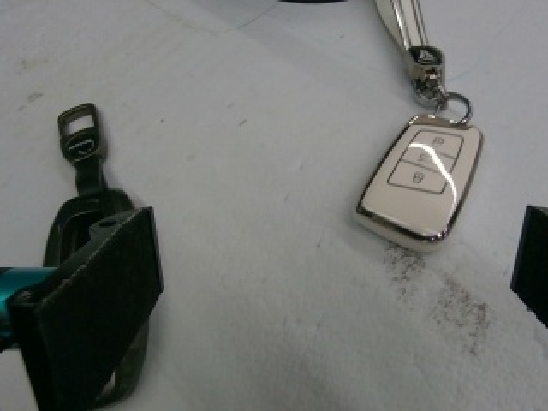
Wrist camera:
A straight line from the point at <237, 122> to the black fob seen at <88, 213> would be 0.086 m long.
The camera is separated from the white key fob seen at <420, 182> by 0.153 m.
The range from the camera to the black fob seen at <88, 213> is 0.161 m.
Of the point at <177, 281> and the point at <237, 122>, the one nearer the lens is the point at <177, 281>.
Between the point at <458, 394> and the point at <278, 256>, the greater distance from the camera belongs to the point at <278, 256>.
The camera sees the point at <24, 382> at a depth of 0.147 m.
